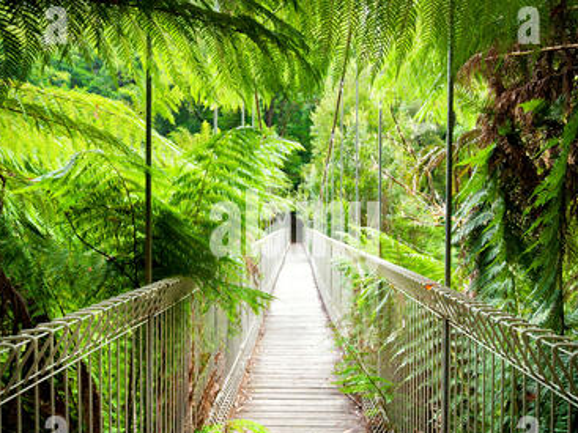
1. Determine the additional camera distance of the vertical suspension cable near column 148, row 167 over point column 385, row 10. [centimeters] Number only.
35
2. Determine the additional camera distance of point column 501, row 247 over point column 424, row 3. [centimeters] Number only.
73
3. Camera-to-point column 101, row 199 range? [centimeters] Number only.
281
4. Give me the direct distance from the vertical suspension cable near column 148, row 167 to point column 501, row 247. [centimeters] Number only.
171
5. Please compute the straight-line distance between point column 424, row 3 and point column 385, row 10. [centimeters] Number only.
15
